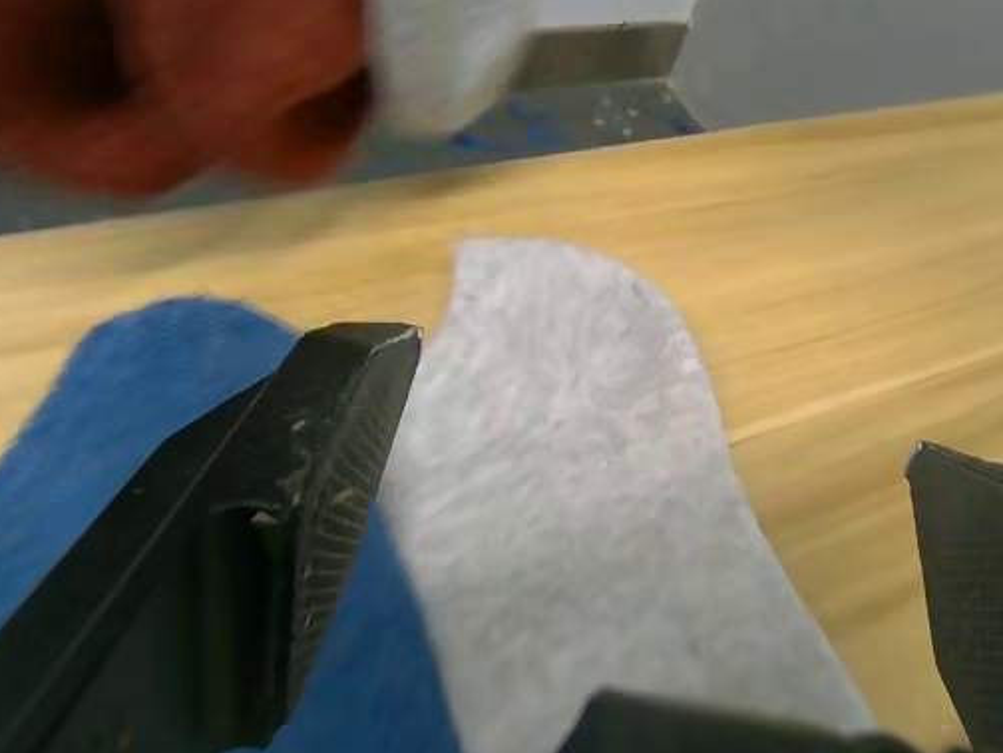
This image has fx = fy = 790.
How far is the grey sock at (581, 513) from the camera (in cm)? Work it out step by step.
Physical size ≈ 7.4 cm
Edges: (413, 571), (729, 463)
Size in pixels = √((729 − 413)² + (571 − 463)²) = 334 px
Distance from the camera = focal length × physical size / size in pixels = 790 × 7.4 / 334 = 17.5 cm
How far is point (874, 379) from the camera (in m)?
0.205
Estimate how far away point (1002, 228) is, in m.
0.236
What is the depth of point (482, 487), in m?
0.173
